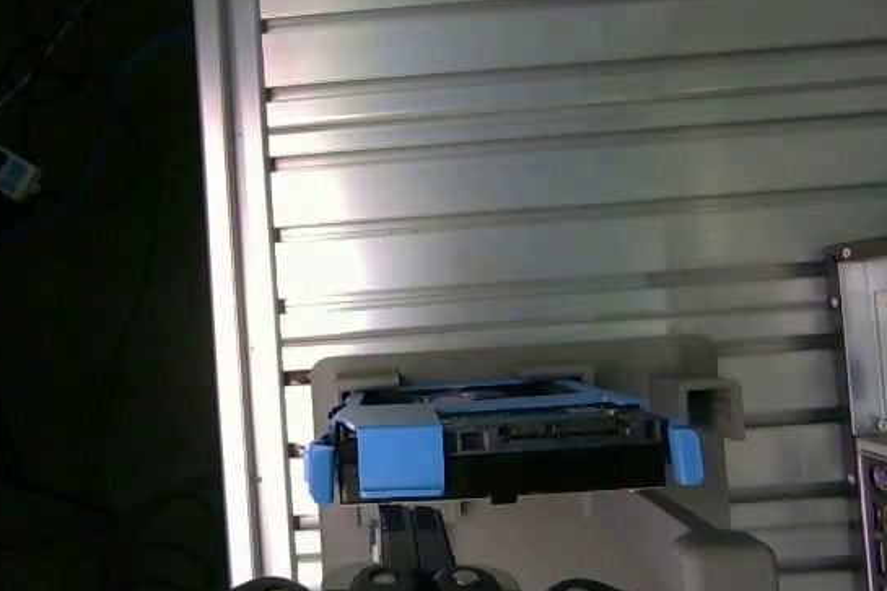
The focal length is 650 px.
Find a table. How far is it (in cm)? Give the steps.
Pixel: (497, 135)
Opposite edges: (212, 280), (824, 280)
Apparent size = 824 - 212 = 612 px
Real size ≈ 33.6 cm
Distance = focal length * real size / apparent size = 650 * 33.6 / 612 = 35.7 cm
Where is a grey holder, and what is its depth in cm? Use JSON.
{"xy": [725, 559], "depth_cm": 20.3}
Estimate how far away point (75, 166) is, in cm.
120.6
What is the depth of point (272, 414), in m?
0.35
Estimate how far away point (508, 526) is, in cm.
34.2
